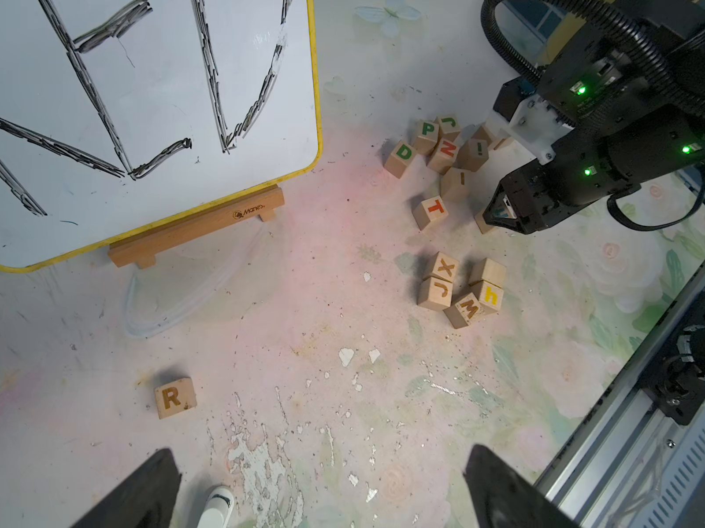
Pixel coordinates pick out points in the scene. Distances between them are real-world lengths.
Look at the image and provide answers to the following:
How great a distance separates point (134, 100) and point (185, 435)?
0.304m

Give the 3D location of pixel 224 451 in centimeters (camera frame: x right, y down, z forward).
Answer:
(-13.8, 18.9, 29.4)

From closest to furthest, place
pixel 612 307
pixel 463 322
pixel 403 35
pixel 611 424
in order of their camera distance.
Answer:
pixel 463 322
pixel 611 424
pixel 612 307
pixel 403 35

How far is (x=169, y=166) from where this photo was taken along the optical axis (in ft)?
0.896

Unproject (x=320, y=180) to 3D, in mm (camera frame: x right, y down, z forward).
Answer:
(-47, -106, 414)

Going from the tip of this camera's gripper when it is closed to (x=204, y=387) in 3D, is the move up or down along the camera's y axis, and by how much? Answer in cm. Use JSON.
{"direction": "down", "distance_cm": 7.4}

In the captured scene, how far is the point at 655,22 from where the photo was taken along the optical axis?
20.7 cm

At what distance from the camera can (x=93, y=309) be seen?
30.4cm

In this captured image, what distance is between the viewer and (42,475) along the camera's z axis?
0.825 feet

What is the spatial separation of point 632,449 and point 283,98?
1.866 feet

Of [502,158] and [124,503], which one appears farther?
[502,158]

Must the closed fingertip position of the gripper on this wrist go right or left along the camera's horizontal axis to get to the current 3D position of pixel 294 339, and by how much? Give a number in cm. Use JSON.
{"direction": "left", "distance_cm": 6.1}

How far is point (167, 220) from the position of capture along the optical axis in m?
0.302

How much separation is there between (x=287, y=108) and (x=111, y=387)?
333 millimetres

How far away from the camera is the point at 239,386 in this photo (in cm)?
31.6

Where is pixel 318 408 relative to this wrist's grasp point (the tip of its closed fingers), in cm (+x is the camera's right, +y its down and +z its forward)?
(-2.9, 10.0, 23.7)

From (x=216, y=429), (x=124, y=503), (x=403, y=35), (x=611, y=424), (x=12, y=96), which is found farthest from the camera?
(x=403, y=35)

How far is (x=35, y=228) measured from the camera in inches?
9.50

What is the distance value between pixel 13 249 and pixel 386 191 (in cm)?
41.3

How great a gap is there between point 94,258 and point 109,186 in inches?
4.68

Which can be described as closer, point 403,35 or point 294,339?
point 294,339

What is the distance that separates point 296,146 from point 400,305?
0.720 ft

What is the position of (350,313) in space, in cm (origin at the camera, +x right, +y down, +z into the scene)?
(-0.5, 5.9, 36.9)

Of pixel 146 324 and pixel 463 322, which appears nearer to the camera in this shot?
pixel 146 324

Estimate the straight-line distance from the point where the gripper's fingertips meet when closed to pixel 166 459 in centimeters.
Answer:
4.6

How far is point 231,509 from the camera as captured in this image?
27.4cm

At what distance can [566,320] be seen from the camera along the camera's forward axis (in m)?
0.436
